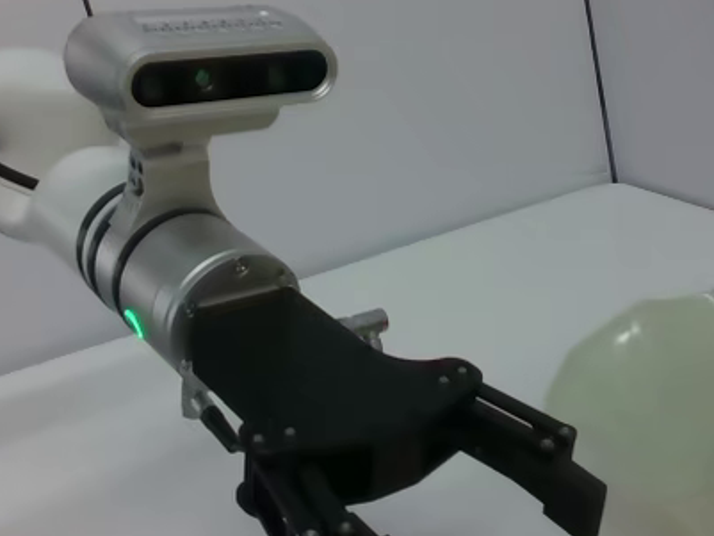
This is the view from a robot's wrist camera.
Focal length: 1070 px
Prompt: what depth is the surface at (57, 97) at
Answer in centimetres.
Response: approximately 49.8 centimetres

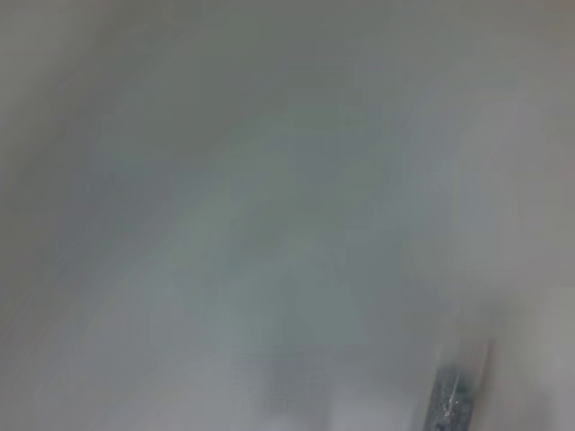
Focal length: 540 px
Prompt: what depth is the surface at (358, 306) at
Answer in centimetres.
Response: approximately 20.1 centimetres

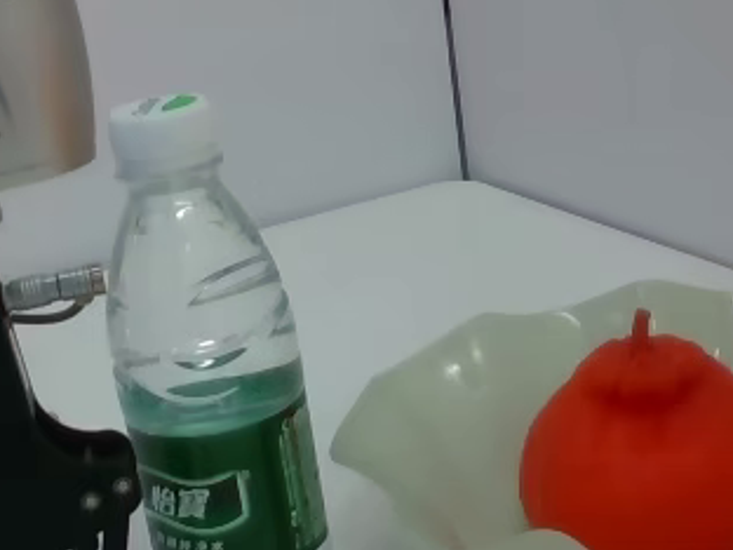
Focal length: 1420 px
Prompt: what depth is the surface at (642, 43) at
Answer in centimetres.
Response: approximately 76.5 centimetres

